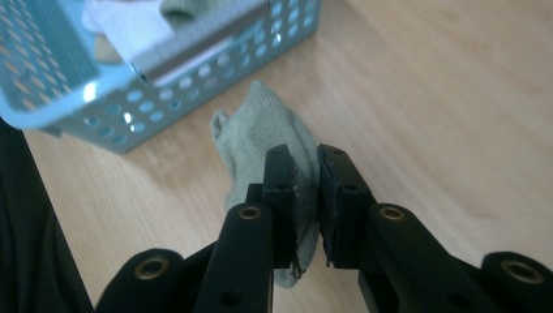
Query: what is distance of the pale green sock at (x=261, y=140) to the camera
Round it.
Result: About 11 cm
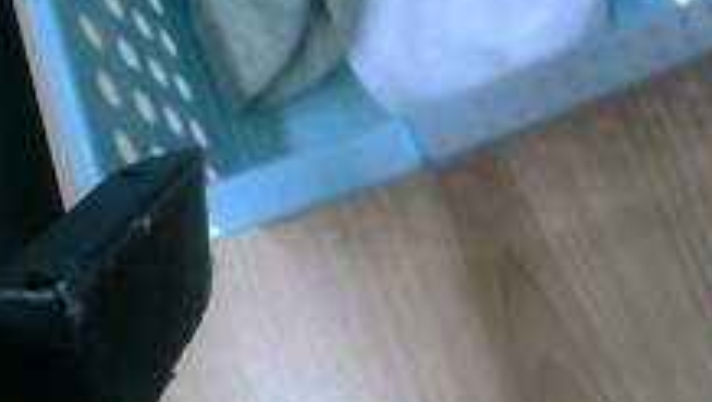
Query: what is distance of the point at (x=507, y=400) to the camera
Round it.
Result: About 20 cm
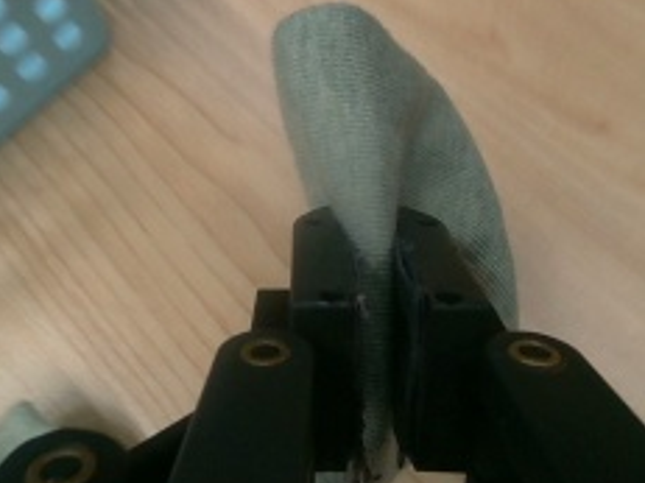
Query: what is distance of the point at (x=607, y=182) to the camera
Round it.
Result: About 21 cm
